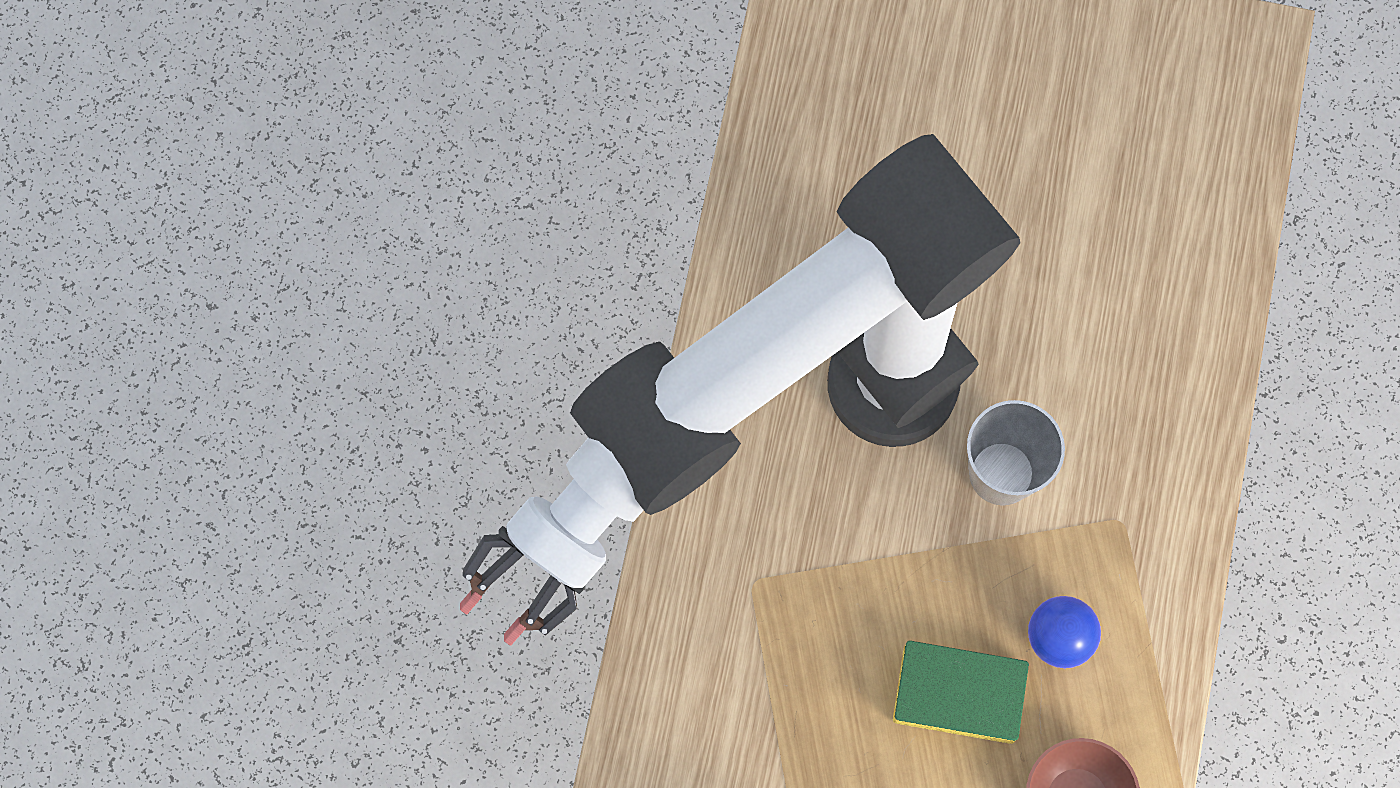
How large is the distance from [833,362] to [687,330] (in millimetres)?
150

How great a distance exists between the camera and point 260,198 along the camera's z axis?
2954mm

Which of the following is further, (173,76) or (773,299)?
(173,76)

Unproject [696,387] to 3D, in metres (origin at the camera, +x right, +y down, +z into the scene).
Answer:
(-0.003, -0.005, 1.828)

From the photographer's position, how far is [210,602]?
2.818 meters

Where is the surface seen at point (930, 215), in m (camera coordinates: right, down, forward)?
(0.172, -0.133, 1.719)

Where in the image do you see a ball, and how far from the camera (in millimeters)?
(1064, 632), 2106 millimeters

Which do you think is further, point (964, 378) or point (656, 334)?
point (656, 334)

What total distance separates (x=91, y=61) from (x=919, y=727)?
1511mm

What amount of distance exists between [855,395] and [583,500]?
1.334 feet

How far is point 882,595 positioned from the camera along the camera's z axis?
2.182 m

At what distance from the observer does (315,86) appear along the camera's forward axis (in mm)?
2994

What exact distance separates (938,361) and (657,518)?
322 millimetres

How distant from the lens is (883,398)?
6.879 ft

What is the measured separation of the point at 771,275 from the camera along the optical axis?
7.433ft

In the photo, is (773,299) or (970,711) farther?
(970,711)

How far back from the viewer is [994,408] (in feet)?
6.964

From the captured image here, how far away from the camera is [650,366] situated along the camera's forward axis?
1.860 metres
